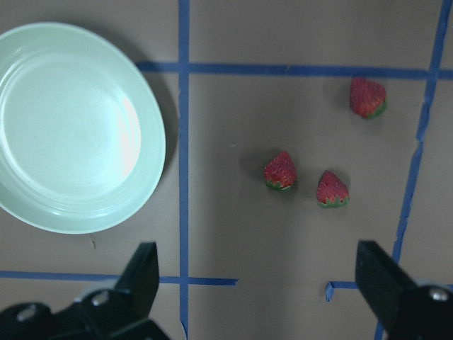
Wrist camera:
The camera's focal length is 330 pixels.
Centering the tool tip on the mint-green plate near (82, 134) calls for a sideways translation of 16 centimetres left.
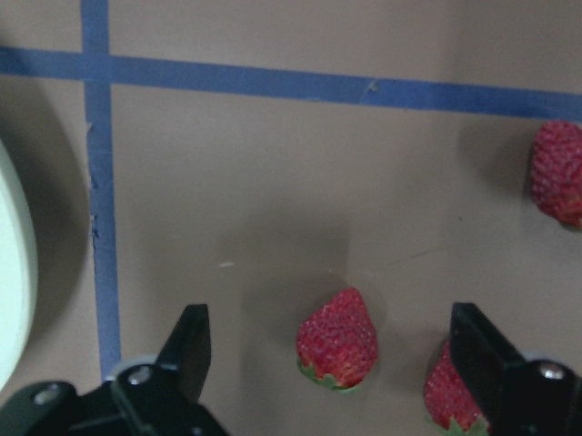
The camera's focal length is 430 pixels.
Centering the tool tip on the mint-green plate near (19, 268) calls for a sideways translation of 12 centimetres left.
